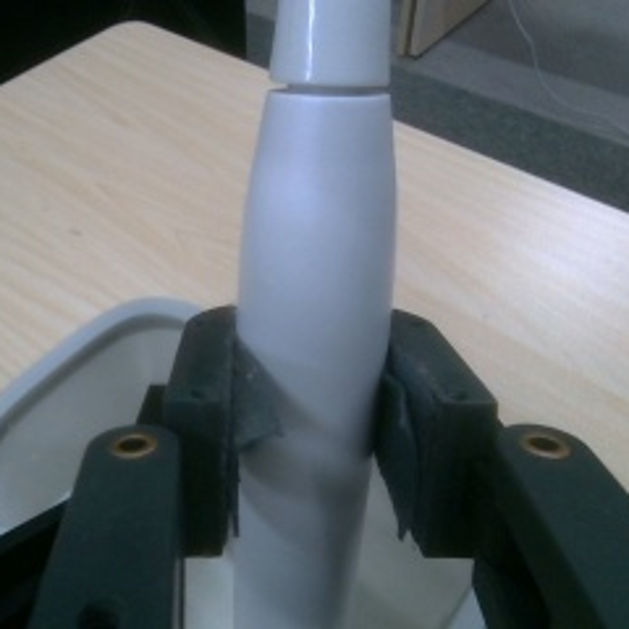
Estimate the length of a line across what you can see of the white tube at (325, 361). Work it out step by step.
Actual span ≈ 2.0 cm
Endpoints: (255, 357), (380, 365)
Span in pixels = √((380 − 255)² + (365 − 357)²) = 125 px
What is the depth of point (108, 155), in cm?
38.3
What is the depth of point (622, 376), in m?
0.262
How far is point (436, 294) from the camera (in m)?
0.296
